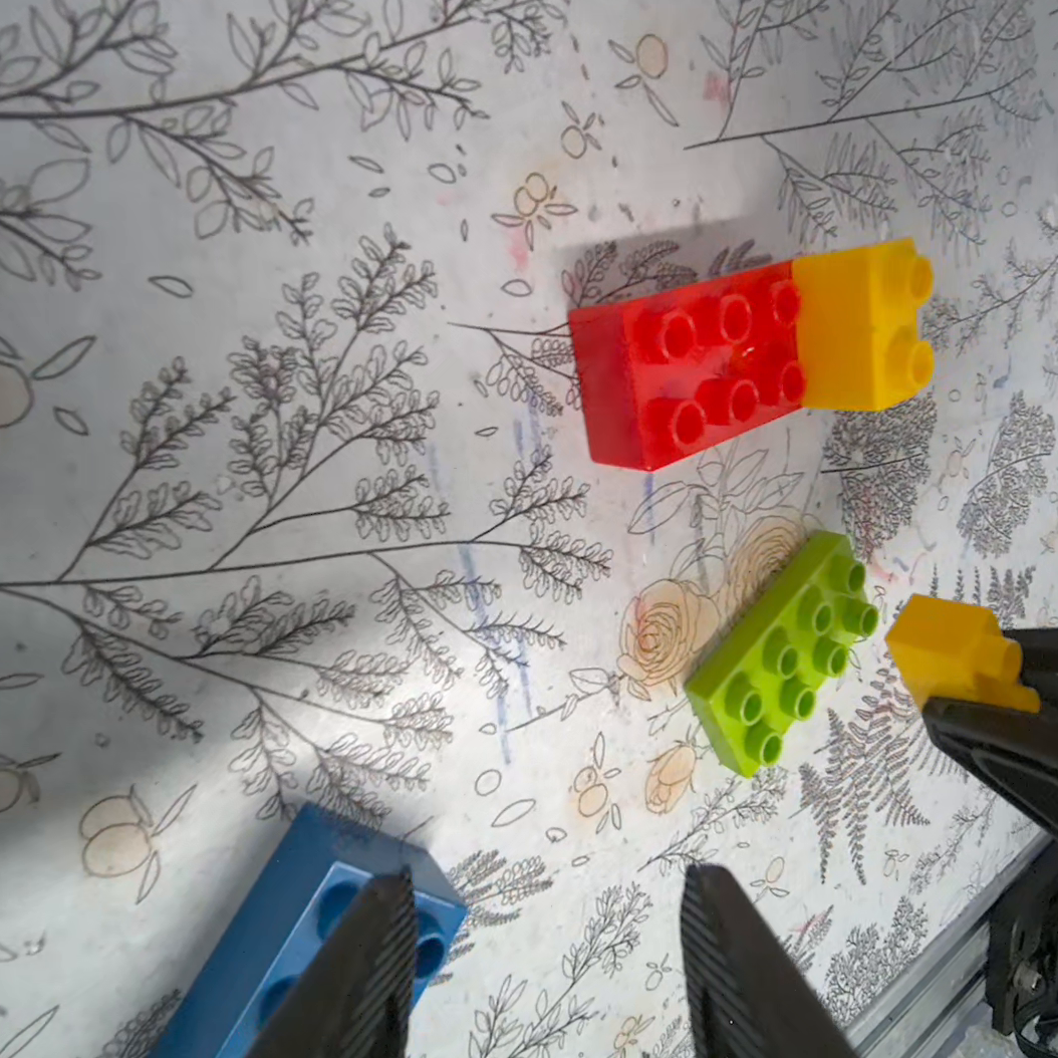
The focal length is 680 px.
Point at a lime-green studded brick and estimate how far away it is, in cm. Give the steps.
Pixel: (784, 649)
Opposite edges: (712, 744), (863, 569)
Apparent size = √((863 - 712)² + (744 - 569)²) = 231 px
Real size ≈ 6.4 cm
Depth = focal length · real size / apparent size = 680 · 6.4 / 231 = 18.8 cm
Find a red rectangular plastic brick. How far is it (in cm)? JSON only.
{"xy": [684, 361], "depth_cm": 13.8}
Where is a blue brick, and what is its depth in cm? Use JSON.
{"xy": [329, 854], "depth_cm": 11.5}
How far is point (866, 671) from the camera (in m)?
0.228
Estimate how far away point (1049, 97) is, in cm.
23.5
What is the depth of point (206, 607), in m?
0.113
